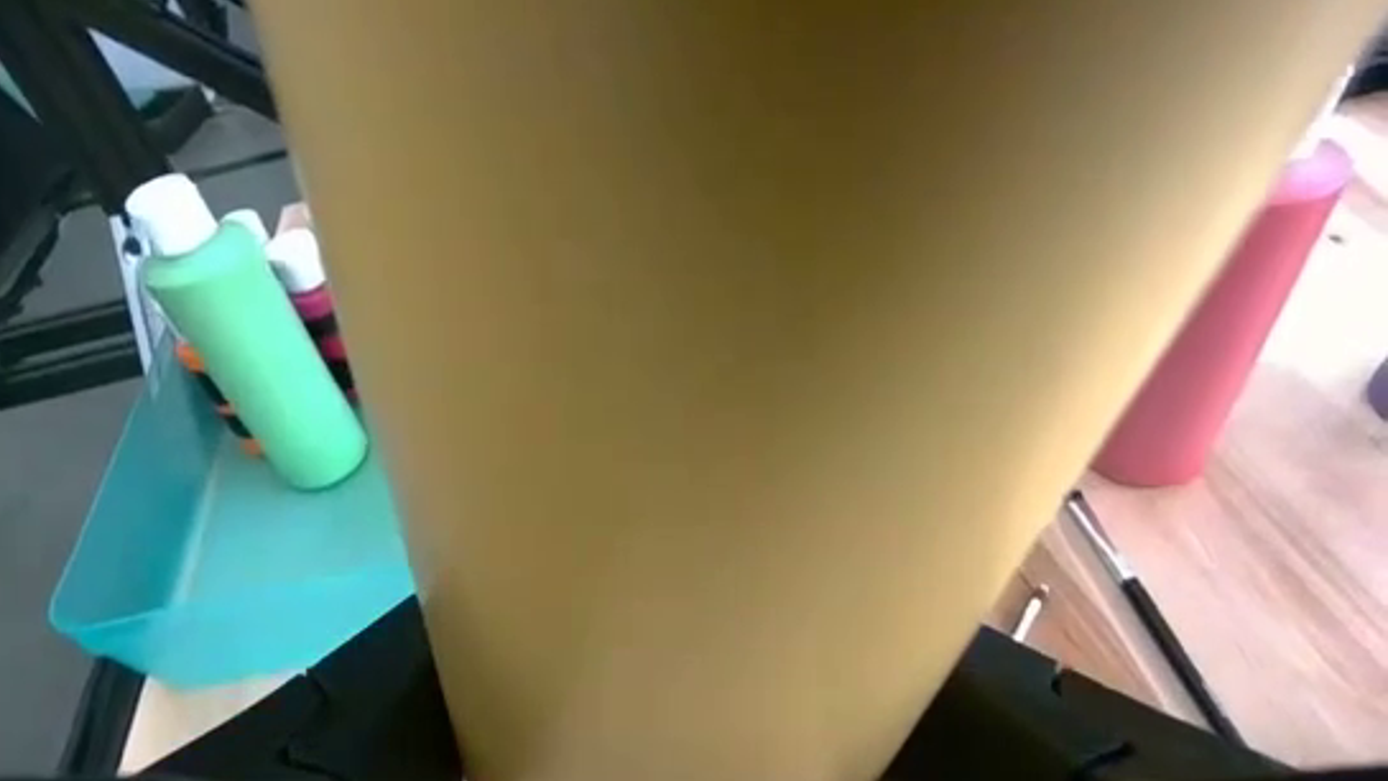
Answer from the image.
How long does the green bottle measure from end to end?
164 mm
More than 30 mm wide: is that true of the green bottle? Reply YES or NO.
YES
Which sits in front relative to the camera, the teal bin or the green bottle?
The green bottle
